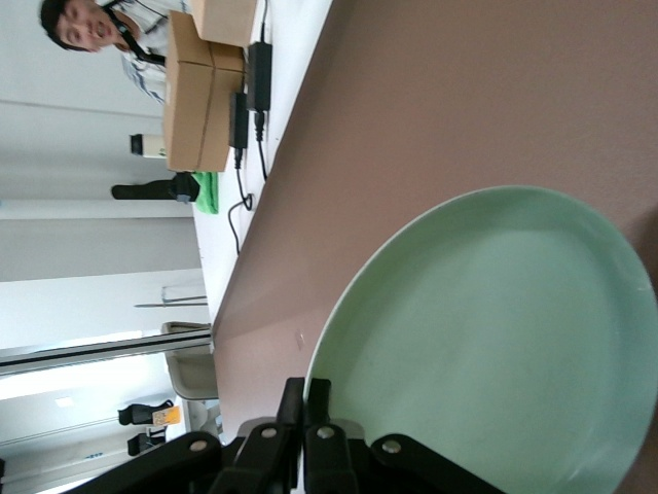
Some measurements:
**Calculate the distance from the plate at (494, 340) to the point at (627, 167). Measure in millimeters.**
~109mm

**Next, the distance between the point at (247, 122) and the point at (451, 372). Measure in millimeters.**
Somewhere around 691mm.

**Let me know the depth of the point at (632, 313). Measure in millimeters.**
It's about 174mm away.

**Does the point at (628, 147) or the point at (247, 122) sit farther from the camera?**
That's the point at (247, 122).

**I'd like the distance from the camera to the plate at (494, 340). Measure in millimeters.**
Its depth is about 189mm.

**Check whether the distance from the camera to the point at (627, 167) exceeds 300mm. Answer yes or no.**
No.

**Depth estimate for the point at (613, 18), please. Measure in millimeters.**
I'd say 198mm.

